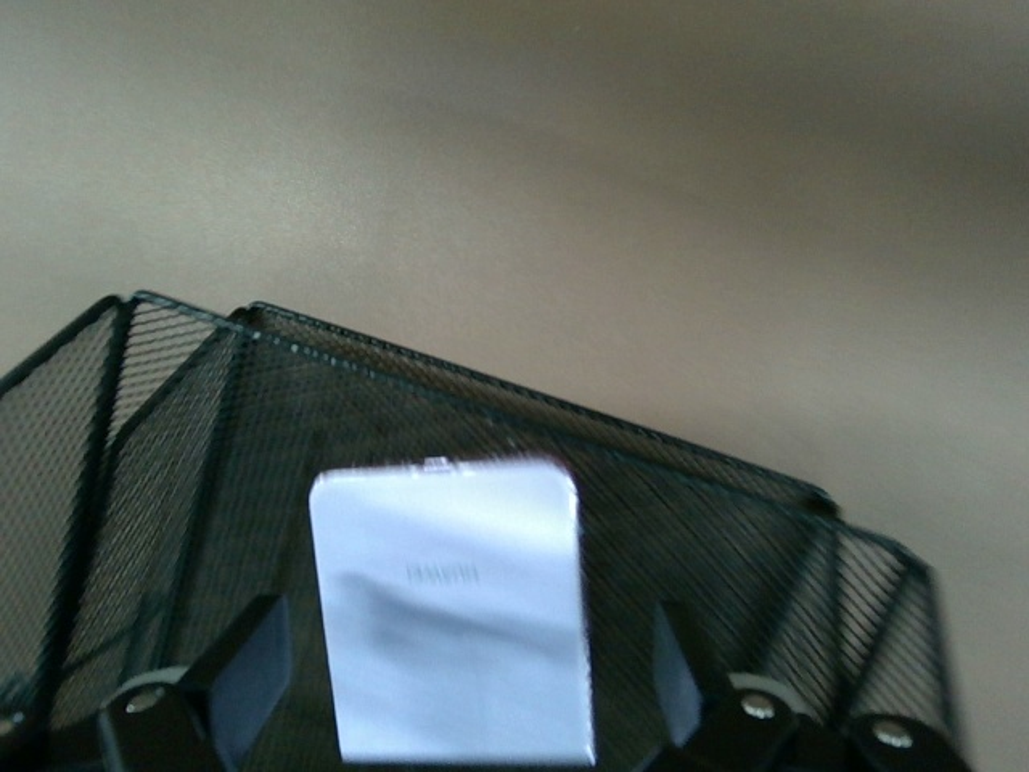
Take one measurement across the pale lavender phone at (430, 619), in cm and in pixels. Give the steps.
Actual size ≈ 7.2 cm
Opposite edges: (324, 627), (583, 609)
Size in pixels = sqrt((583 - 324)^2 + (627 - 609)^2) = 260 px
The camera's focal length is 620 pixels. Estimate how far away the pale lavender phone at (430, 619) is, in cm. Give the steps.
Distance from the camera = focal length * actual size / size in pixels = 620 * 7.2 / 260 = 17.2 cm
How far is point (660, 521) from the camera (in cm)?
24.5
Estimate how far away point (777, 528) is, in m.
0.24
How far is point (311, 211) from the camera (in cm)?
24.7
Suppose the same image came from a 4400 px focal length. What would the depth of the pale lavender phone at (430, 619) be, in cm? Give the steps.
Distance from the camera = focal length * actual size / size in pixels = 4400 * 7.2 / 260 = 121.8 cm
